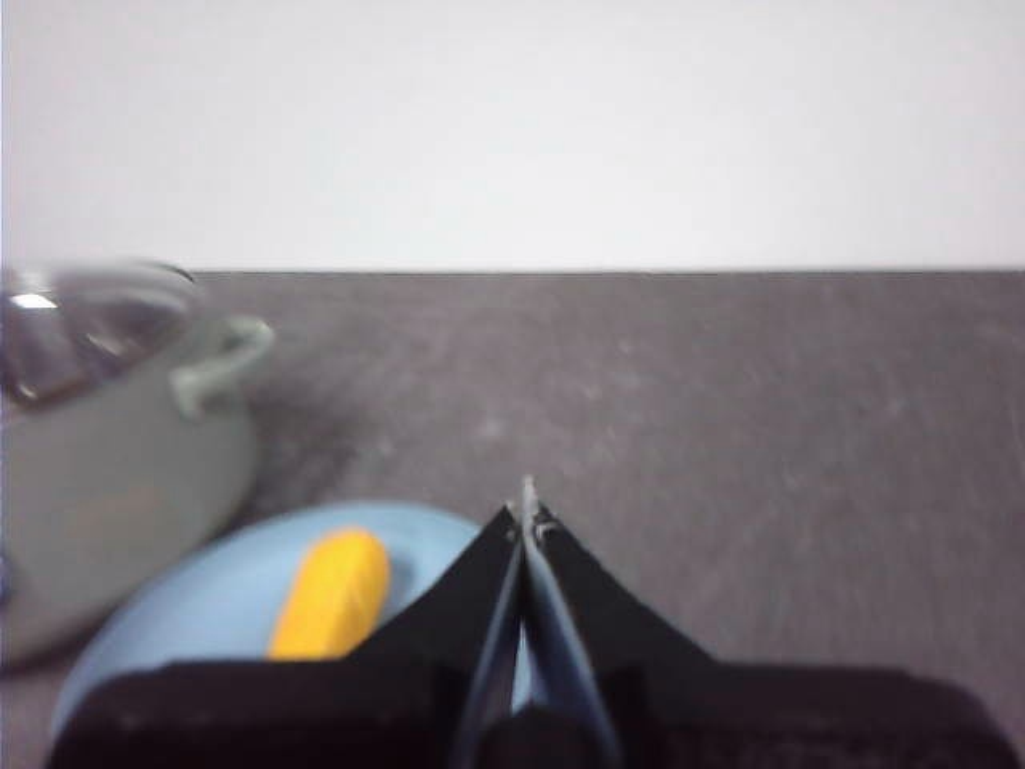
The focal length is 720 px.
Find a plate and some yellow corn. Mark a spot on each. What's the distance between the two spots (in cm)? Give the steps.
Plate: at (212, 609), depth ≈ 36.2 cm
Yellow corn: at (340, 585), depth ≈ 33.0 cm
Difference across the image ≈ 7.5 cm
Depth difference = 36.2 − 33.0 = 3.2 cm
Distance = √(difference across the image² + depth difference²) = √(7.5² + 3.2²) = 8.2 cm
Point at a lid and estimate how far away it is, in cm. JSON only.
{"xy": [76, 324], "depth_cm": 46.1}
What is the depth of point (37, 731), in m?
0.314
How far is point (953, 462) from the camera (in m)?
0.434
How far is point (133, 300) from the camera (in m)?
0.450
